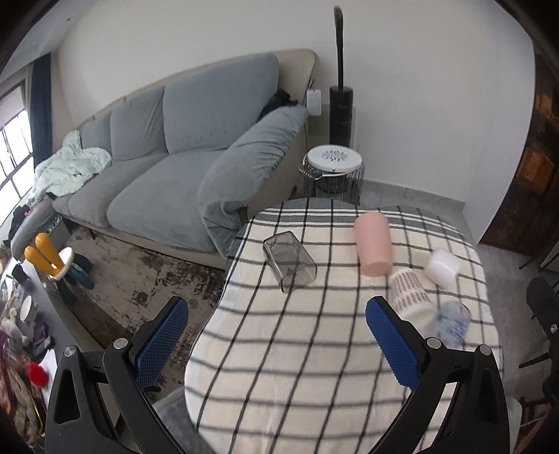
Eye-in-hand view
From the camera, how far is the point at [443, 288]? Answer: around 0.308 m
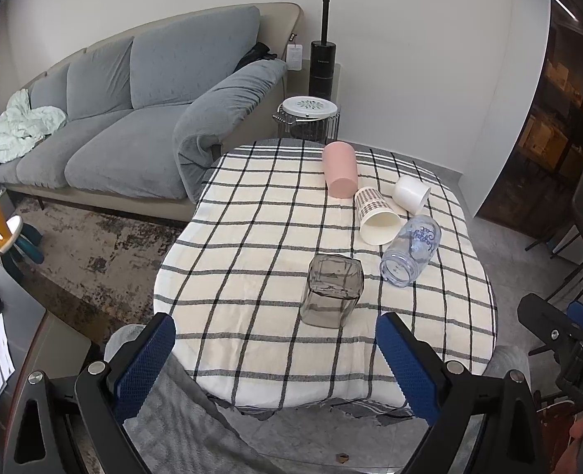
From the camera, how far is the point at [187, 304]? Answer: around 0.332 m
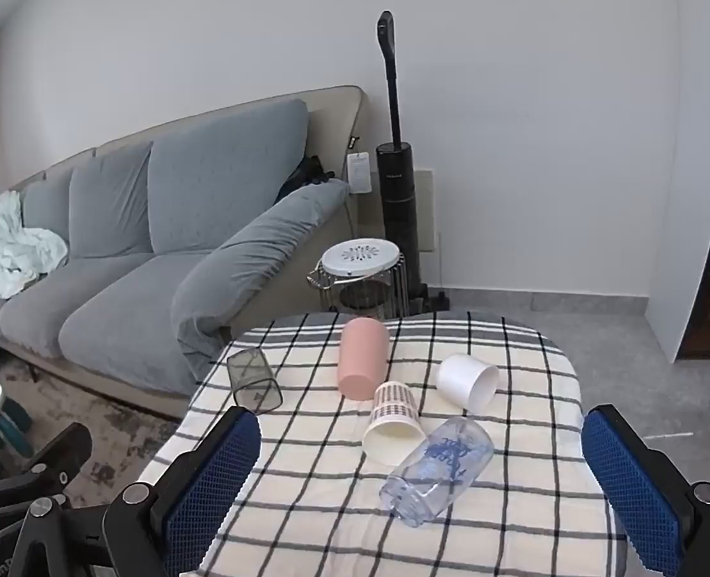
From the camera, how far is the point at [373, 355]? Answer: around 0.537 m
